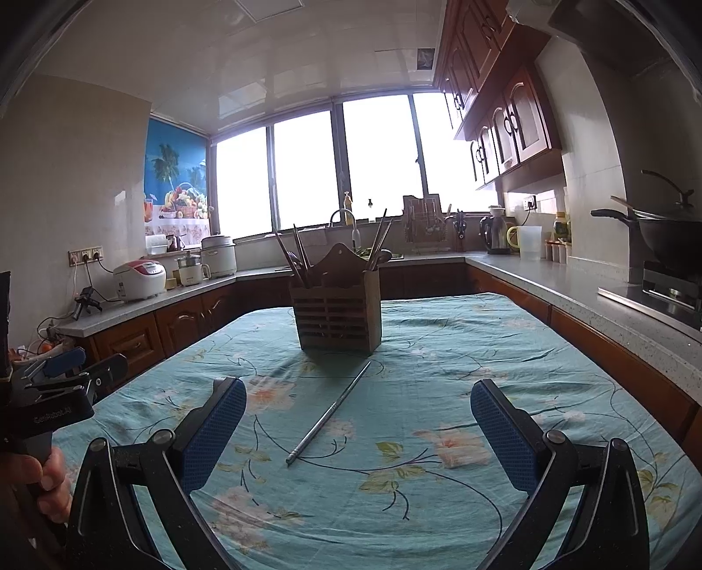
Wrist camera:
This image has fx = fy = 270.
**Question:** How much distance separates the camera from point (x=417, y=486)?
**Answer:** 16.9 centimeters

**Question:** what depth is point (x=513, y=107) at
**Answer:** 91.2 centimeters

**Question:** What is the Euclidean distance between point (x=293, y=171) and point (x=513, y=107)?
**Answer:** 190.8 centimeters

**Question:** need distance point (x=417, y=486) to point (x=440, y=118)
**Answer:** 265.2 centimeters

